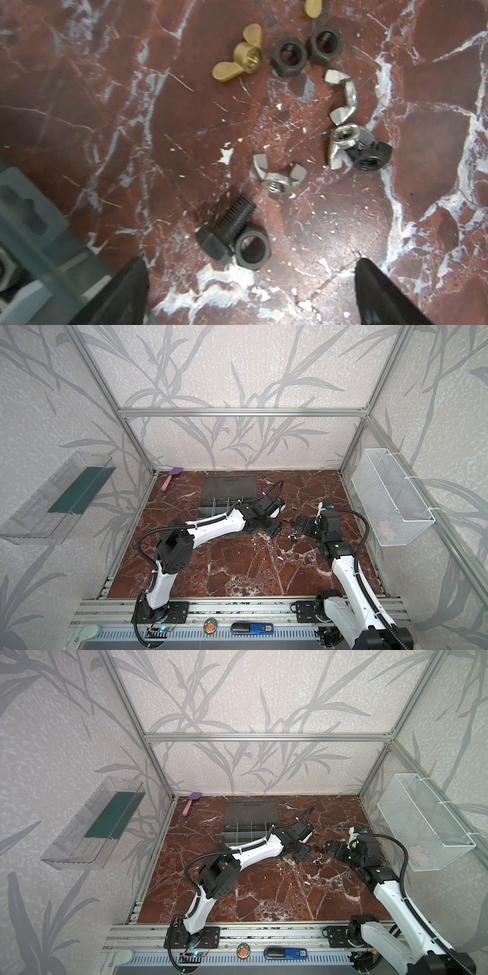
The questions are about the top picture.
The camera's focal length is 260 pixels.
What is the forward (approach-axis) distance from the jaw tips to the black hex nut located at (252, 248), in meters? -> The black hex nut located at (252, 248) is 0.057 m ahead.
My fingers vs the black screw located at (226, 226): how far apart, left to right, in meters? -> Approximately 0.016 m left.
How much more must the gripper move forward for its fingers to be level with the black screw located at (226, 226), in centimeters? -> Roughly 5.7 cm.
